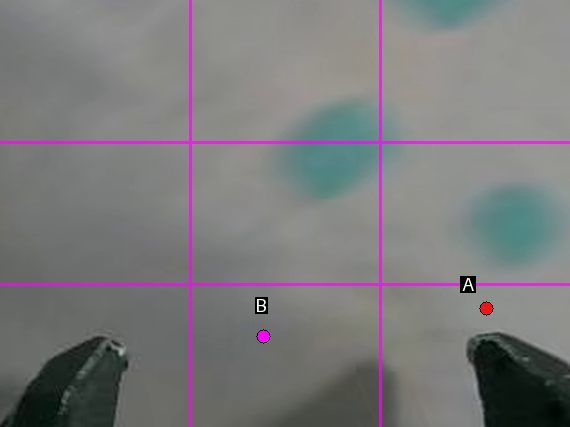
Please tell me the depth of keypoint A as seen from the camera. Looks like 14.3 cm.
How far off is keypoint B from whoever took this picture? Approximately 14.3 cm.
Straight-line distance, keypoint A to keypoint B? Somewhere around 4.3 cm.
